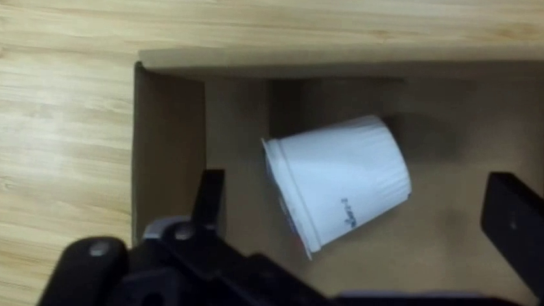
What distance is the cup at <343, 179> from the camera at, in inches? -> 6.6 in or so.
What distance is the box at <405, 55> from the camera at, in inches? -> 5.2 in or so.
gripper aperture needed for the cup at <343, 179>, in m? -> 0.047 m, roughly.
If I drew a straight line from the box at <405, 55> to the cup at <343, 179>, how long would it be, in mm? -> About 54 mm, straight-line.
